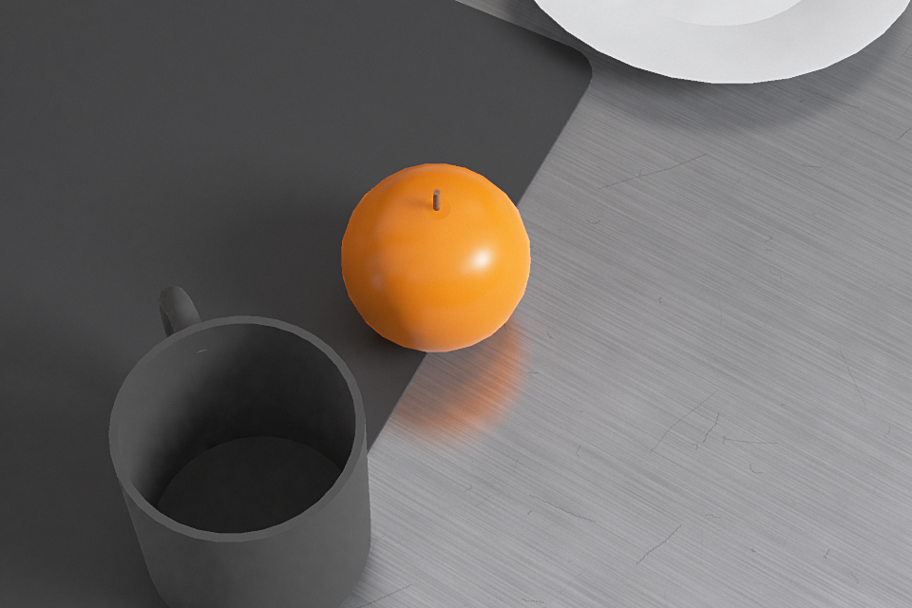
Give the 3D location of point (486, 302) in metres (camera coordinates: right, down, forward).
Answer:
(0.011, -0.001, 0.645)

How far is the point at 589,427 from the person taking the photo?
673 mm

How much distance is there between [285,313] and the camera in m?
0.695

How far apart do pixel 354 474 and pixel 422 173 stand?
139mm

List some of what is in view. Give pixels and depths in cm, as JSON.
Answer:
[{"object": "mug", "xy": [243, 463], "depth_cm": 65.5}]

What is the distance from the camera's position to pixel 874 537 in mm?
651

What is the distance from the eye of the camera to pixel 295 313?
695mm

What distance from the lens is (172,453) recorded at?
0.639 m

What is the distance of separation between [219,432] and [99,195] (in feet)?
0.433

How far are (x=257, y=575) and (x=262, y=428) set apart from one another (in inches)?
3.69

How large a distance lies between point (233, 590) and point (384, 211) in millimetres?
152

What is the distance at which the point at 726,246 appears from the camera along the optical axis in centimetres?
71.9

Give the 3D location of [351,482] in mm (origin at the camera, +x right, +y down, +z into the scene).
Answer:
(-34, 58, 565)

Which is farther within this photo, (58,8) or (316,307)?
(58,8)

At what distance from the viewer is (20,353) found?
0.683 m

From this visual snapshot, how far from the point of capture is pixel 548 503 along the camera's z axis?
0.656 metres

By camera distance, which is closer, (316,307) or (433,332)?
(433,332)

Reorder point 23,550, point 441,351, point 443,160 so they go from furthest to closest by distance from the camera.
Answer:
point 443,160, point 441,351, point 23,550
